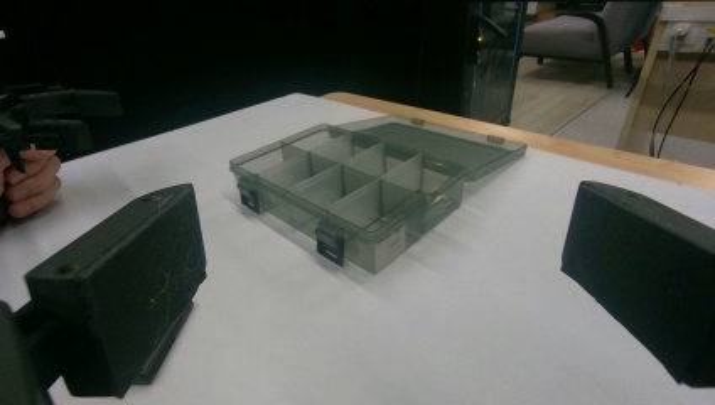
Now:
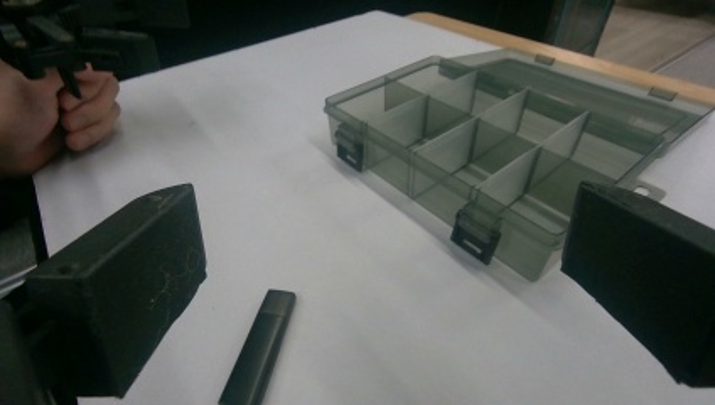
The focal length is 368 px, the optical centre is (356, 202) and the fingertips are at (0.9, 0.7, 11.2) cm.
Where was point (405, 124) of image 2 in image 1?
[294, 174]
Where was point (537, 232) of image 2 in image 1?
[361, 232]
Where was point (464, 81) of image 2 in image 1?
[342, 140]
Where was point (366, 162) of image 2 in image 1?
[263, 206]
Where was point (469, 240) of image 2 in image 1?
[329, 250]
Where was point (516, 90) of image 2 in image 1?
[376, 143]
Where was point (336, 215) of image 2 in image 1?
[235, 245]
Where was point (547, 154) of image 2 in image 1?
[387, 184]
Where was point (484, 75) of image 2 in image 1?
[358, 134]
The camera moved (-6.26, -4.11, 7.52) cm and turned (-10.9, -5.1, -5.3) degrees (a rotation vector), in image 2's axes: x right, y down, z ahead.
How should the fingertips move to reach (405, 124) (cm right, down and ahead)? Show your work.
In image 1: (294, 174)
Lens distortion: small
Corrected for the turn = (294, 174) rotated by (10.9, 5.1, 5.3) degrees = (332, 98)
Shift in x = 332 − 405 = -73 px
Pixels from centre = 332 − 356 = -24 px
Depth = (focal length × move right − pixels from centre × move ahead) ÷ shift = (368 × (-6.26) − (-24) × 7.52) ÷ (-73) = (-2303.68 − (-180.48)) ÷ (-73) = -2123.2 ÷ (-73) = 29.1 cm
Right of the camera = (x − centre x) × depth ÷ focal length = (405 − 356) × 29.1 ÷ 368 = 3.9 cm
Down from the camera = (y − centre y) × depth ÷ focal length = (124 − 202) × 29.1 ÷ 368 = -6.2 cm
From the fingertips = (right, down, depth) − fingertips = (3.9, -6.2, 29.1) − (0.9, 0.7, 11.2) = (3.0, -6.9, 17.9) cm
Would closing now pinch that exact spot? no
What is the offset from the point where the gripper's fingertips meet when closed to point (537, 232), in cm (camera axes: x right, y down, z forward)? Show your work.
In image 1: (361, 232)
Lens distortion: small
Corrected for the turn = (361, 232) rotated by (10.9, 5.1, 5.3) degrees = (394, 164)
Shift in x = 394 − 537 = -143 px
Pixels from centre = 394 − 356 = 38 px
Depth = (focal length × move right − pixels from centre × move ahead) ÷ shift = (368 × (-6.26) − 38 × 7.52) ÷ (-143) = (-2303.68 − 285.76) ÷ (-143) = -2589.44 ÷ (-143) = 18.1 cm
Right of the camera = (x − centre x) × depth ÷ focal length = (537 − 356) × 18.1 ÷ 368 = 8.9 cm
Down from the camera = (y − centre y) × depth ÷ focal length = (232 − 202) × 18.1 ÷ 368 = 1.5 cm
From the fingertips = (right, down, depth) − fingertips = (8.9, 1.5, 18.1) − (0.9, 0.7, 11.2) = (8.0, 0.8, 6.9) cm
Would closing now pinch that exact spot? no
